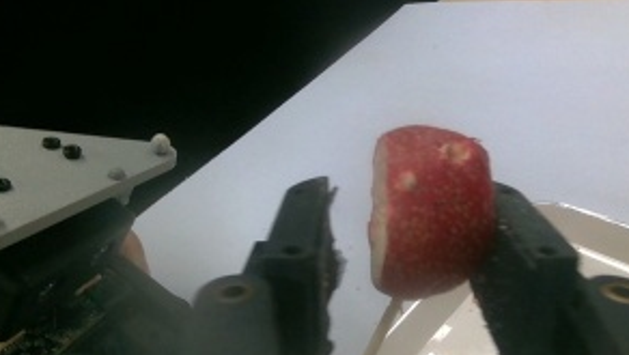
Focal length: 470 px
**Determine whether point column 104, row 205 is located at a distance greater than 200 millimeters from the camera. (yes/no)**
no

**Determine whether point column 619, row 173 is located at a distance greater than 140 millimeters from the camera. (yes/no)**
yes

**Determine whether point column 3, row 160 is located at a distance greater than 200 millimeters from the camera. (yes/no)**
no

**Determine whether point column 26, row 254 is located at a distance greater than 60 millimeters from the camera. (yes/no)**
yes

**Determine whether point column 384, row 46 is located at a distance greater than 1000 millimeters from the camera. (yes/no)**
no

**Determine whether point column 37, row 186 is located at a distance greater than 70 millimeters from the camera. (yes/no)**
yes

